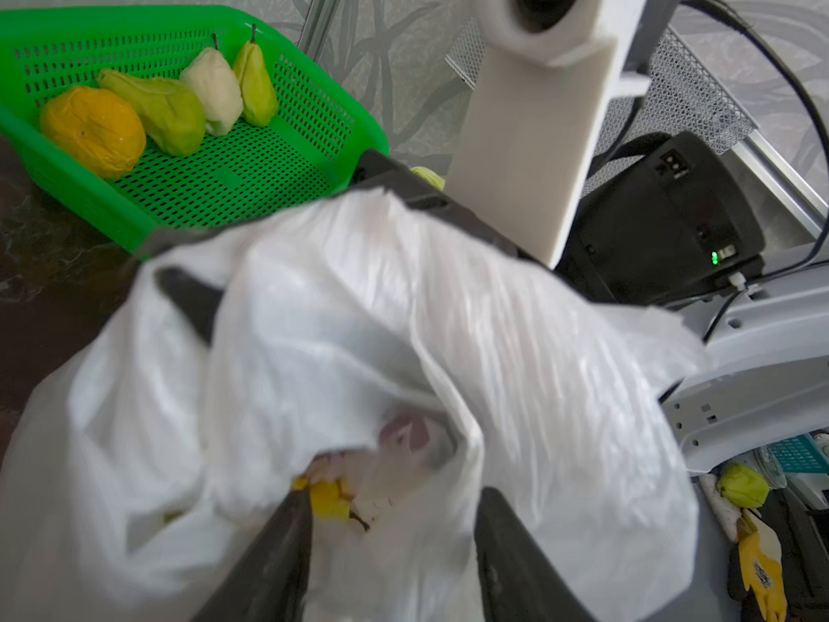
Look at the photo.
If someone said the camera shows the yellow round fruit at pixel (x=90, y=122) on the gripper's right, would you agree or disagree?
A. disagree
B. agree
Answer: A. disagree
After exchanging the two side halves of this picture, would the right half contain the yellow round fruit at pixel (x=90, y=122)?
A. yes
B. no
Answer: A. yes
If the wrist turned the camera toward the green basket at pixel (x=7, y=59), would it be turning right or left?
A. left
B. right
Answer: A. left
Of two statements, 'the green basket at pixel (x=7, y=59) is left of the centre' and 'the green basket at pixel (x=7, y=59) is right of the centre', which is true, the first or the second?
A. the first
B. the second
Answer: A. the first
